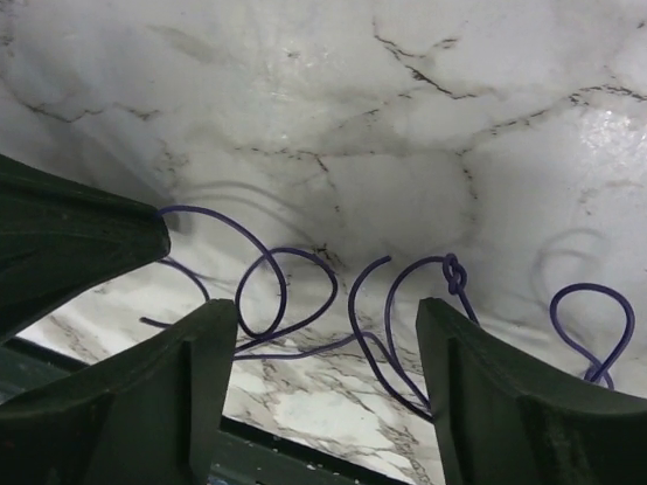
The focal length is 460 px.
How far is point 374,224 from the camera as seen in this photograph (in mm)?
143

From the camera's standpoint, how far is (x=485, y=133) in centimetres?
11.7

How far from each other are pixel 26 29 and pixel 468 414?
0.164 metres

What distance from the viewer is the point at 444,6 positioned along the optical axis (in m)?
0.103

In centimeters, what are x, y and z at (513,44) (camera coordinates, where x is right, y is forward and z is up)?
(4.4, 10.3, 4.5)

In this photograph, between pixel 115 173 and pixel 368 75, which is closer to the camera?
pixel 368 75

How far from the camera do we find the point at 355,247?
0.151m

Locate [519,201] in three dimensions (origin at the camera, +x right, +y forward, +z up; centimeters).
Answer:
(5.4, 12.4, 1.1)

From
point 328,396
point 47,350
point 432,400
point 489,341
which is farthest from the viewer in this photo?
point 47,350

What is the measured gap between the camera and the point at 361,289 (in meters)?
0.160

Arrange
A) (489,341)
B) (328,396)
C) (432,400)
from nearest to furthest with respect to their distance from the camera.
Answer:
(489,341) < (432,400) < (328,396)

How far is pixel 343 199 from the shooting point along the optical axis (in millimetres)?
142

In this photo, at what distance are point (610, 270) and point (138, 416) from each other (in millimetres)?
125

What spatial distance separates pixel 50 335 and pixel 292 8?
21.9cm

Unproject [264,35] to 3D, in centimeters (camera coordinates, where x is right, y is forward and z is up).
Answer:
(-1.5, 12.1, 5.4)

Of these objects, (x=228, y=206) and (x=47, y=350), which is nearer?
(x=228, y=206)

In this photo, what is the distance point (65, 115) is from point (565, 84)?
0.153m

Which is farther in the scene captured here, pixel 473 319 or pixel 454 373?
pixel 473 319

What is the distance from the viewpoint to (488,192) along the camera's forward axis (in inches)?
4.93

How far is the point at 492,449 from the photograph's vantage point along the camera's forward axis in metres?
0.077

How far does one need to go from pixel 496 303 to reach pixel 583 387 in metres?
0.074

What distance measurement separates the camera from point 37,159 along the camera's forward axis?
174 millimetres
